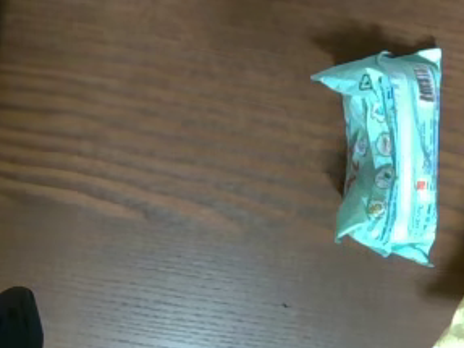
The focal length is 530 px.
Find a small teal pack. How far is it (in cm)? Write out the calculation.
Pixel: (387, 84)
Opposite edges: (376, 55), (376, 251)
Size in the image = 251 − 55 = 196 px
True size ≈ 10.7 cm
Depth = focal length × true size ÷ size in the image = 530 × 10.7 ÷ 196 = 28.9 cm
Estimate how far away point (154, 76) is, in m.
0.317
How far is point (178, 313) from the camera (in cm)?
30.9
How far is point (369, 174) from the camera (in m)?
0.286
